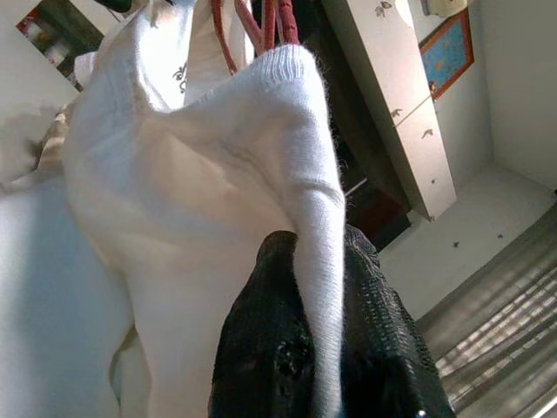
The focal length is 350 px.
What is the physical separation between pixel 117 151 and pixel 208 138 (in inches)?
2.29

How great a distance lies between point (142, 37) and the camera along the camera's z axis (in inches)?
5.56

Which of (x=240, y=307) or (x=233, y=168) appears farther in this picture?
(x=233, y=168)

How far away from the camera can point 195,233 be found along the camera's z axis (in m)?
0.11

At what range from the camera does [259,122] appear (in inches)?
2.97

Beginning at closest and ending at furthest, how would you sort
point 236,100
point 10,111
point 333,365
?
point 333,365
point 236,100
point 10,111

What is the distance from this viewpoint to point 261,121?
75mm

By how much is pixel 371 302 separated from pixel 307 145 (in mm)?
31

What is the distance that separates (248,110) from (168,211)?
58 mm

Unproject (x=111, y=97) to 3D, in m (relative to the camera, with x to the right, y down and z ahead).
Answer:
(-0.067, -0.043, 0.139)

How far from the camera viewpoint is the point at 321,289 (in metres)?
0.06

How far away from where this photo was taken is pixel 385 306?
6.1 cm

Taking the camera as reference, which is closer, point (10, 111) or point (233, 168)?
point (233, 168)

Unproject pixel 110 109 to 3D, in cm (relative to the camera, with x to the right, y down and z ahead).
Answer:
(-6.6, -3.8, 13.8)

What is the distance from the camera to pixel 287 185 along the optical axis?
0.226ft

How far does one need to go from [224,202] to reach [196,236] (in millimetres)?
18

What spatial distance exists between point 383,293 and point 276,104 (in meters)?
0.04

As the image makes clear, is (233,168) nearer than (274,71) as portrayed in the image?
No

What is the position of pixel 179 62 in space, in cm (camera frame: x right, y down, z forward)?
(-4.5, -6.4, 15.7)

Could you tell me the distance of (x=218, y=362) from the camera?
61 mm

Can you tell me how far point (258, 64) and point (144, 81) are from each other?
0.08 meters

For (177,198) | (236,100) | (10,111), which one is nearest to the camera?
(236,100)

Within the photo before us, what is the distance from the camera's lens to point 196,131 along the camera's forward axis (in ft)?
0.32
